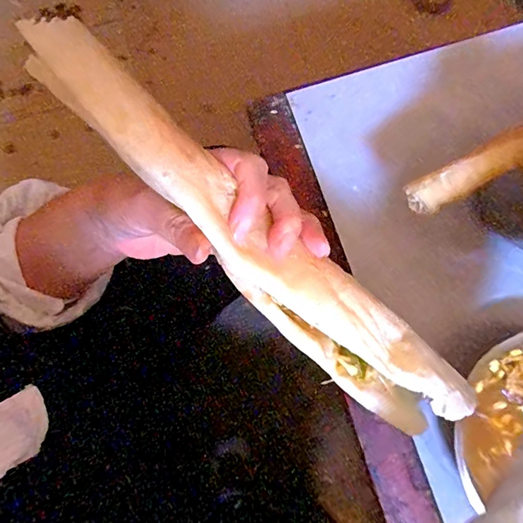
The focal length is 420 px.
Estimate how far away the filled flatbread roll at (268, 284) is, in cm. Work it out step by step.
Edges: (18, 25), (449, 420)
Physical size ≈ 29.4 cm
Size in the image = sqrt((449 - 18)^2 + (420 - 25)^2) = 585 px
Distance from the camera = focal length * physical size / size in the image = 420 * 29.4 / 585 = 21.1 cm
